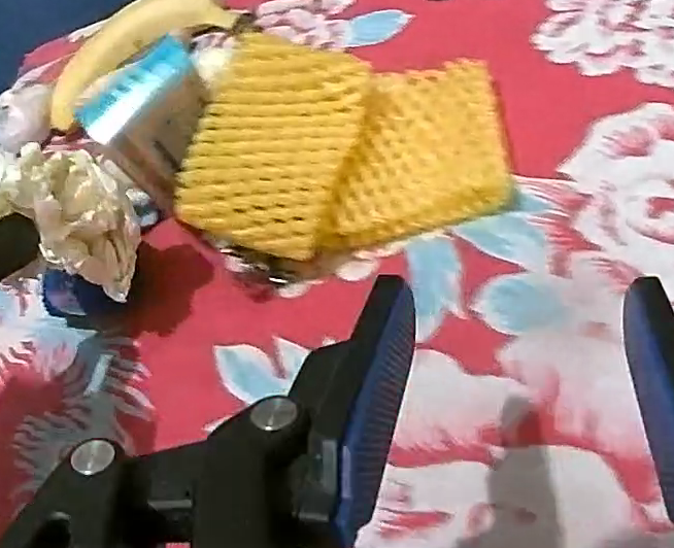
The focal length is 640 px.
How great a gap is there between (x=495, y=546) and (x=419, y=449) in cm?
4.0

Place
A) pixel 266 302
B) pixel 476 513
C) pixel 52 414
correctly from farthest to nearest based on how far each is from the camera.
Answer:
pixel 52 414, pixel 266 302, pixel 476 513

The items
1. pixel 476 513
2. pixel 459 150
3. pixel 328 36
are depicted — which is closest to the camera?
pixel 476 513

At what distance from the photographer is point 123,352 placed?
27.7cm

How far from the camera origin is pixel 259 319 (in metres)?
0.253

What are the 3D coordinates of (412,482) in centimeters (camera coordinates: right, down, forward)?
(2.0, 6.7, 19.4)

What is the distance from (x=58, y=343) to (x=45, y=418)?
0.040 meters

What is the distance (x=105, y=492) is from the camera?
0.076 meters

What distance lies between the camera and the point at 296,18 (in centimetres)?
36.8

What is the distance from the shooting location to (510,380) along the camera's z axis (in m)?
0.197

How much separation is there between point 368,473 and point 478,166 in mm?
164

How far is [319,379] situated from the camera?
0.097m

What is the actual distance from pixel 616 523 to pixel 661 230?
4.04 inches

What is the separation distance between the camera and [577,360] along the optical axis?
0.621ft

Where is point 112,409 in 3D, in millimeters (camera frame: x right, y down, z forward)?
(-100, 62, 262)

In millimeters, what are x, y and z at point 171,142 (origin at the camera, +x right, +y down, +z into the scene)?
(-65, -47, 235)

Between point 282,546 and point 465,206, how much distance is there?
7.01 inches

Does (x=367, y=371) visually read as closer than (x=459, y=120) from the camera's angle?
Yes

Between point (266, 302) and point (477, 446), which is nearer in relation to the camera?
point (477, 446)

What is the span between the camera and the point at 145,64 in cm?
22.9

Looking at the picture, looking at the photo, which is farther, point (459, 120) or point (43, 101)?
point (43, 101)

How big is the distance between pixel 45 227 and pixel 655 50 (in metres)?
0.260

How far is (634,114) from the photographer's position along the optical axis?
22.7 centimetres
